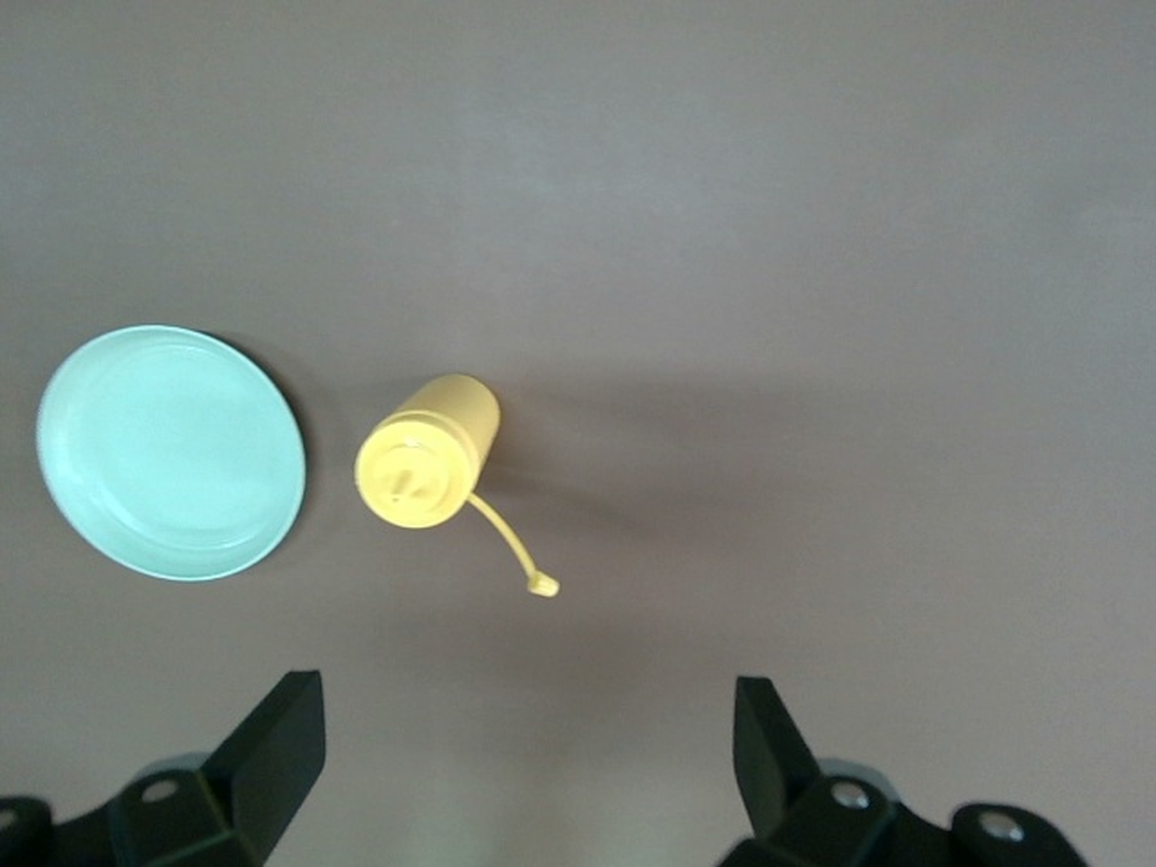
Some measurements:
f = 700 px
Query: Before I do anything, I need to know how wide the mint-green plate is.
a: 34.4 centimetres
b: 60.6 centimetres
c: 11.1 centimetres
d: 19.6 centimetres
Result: d
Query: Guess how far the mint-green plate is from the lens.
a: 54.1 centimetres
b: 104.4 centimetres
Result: a
